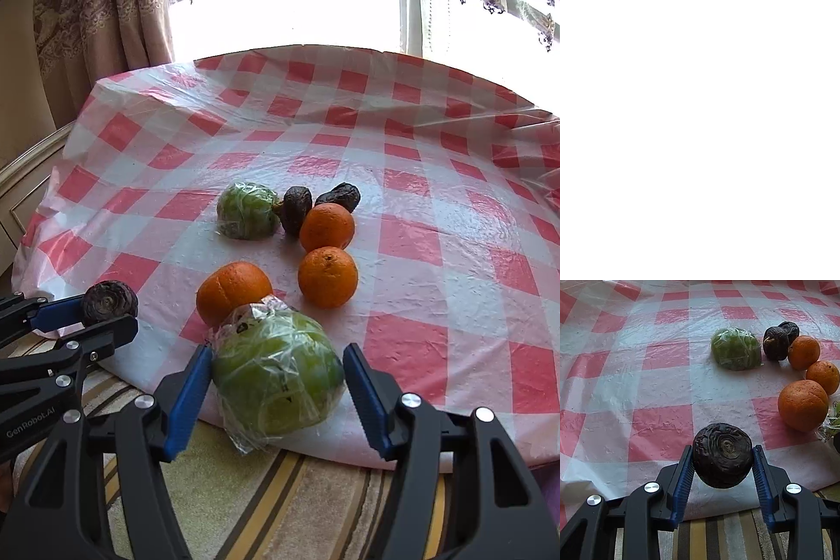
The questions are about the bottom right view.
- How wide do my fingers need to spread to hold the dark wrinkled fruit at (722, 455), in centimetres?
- About 3.5 cm across.
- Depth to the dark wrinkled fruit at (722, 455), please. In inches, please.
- About 4.1 in.
